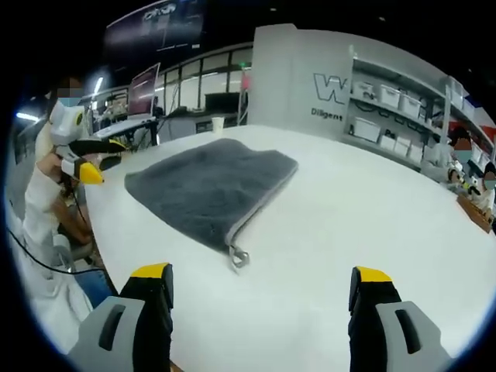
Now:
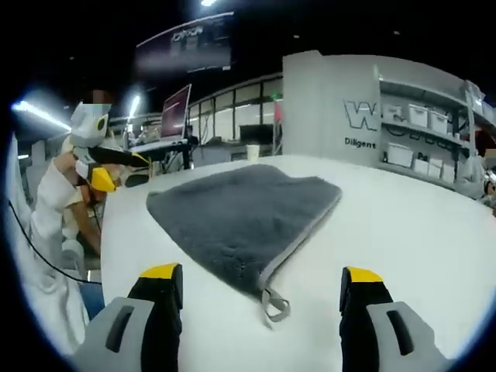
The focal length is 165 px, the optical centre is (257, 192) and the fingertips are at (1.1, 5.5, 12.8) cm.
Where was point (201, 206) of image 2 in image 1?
[174, 182]
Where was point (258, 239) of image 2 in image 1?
[224, 208]
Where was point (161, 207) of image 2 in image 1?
[139, 186]
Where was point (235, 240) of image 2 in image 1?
[206, 210]
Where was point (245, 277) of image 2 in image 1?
[215, 237]
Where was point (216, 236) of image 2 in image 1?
[190, 208]
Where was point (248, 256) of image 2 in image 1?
[217, 222]
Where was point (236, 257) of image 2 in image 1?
[208, 223]
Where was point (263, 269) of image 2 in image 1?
[228, 230]
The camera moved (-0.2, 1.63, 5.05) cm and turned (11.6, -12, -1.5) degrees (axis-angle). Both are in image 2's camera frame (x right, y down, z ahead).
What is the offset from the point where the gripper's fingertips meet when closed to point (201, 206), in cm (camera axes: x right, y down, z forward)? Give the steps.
Match in image 1: (174, 182)
Lens distortion: too large to triangulate
Estimated depth ≈ 27.7 cm
Right of the camera ≈ -9.9 cm
Down from the camera ≈ 2.4 cm
Offset = (right, down, depth) − fingertips = (-9.9, 2.4, 27.7) − (1.1, 5.5, 12.8) = (-11.0, -3.1, 14.9) cm
If I closed now, would that point be between the fingertips? no
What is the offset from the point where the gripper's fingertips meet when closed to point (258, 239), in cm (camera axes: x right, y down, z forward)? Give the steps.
Match in image 1: (224, 208)
Lens distortion: small
With the camera's turn undone = (224, 208) rotated by (-11.6, 12, 1.5) degrees = (258, 242)
Disparity in y = 242 − 239 = 3 px, too small to triangulate
Estimated depth ≈ 19.0 cm
Right of the camera ≈ 0.1 cm
Down from the camera ≈ 5.6 cm
Offset = (right, down, depth) − fingertips = (0.1, 5.6, 19.0) − (1.1, 5.5, 12.8) = (-1.0, 0.1, 6.2) cm
If I closed now, would that point be between the fingertips? no
